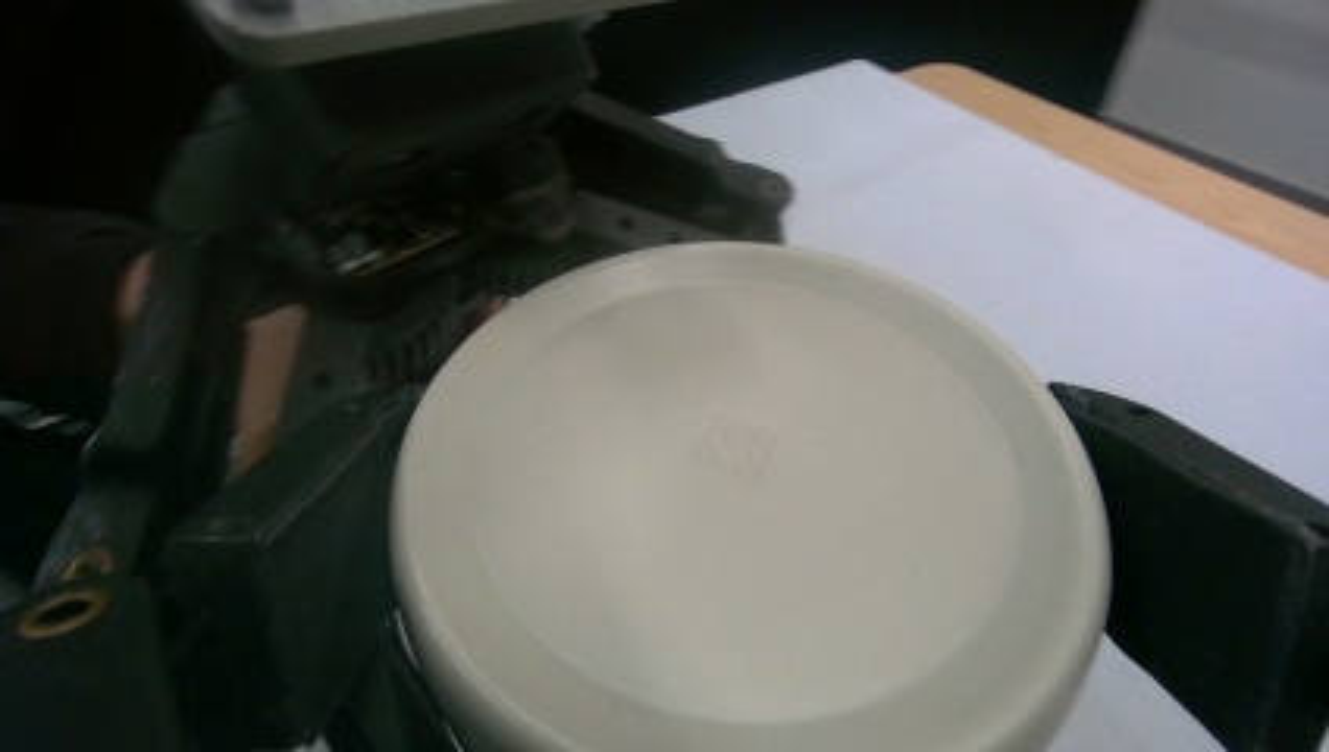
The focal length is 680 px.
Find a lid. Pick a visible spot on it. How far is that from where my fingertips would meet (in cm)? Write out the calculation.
Where the fingertips would meet: pixel (717, 415), depth: about 11.2 cm
Lid: pixel (750, 531), depth: about 7.6 cm
Ahead = object depth - fingertip depth = 7.6 - 11.2 = -3.6 cm
Right of the fingertips: about 0.1 cm
Down from the fingertips: about 1.1 cm
Total distance = sqrt(ahead^2 + right^2 + down^2) = sqrt((-3.6)^2 + 0.1^2 + 1.1^2) = 3.8 cm
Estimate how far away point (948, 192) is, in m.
0.418
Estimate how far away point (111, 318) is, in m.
0.181
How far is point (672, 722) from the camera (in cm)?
6.3
